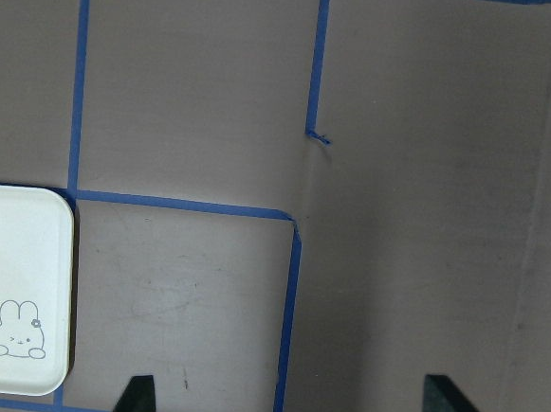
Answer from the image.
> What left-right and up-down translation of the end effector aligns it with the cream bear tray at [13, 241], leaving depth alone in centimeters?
27.3 cm to the left, 0.9 cm up
